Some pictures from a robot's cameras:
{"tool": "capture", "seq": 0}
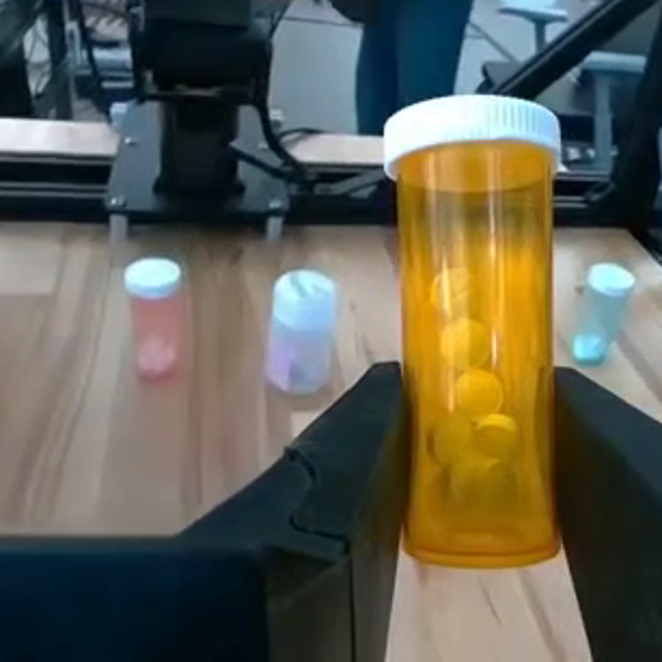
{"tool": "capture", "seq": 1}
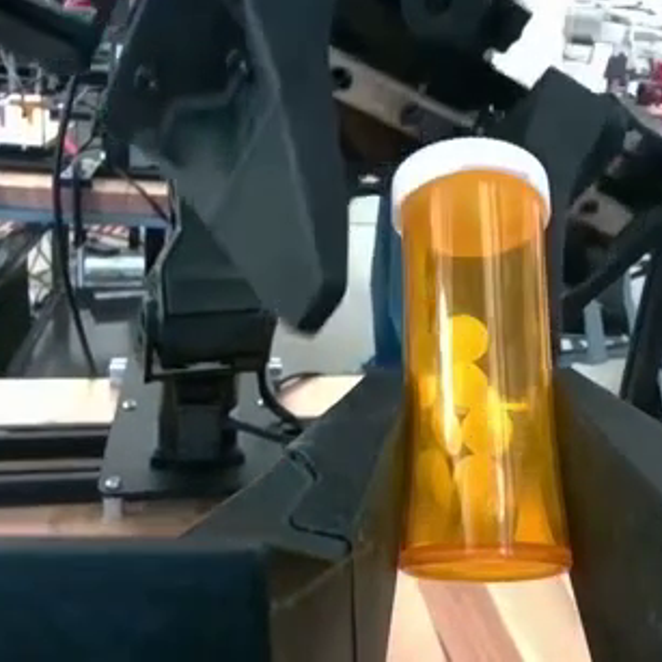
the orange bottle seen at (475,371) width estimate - 2 cm
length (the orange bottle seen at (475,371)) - 6 cm
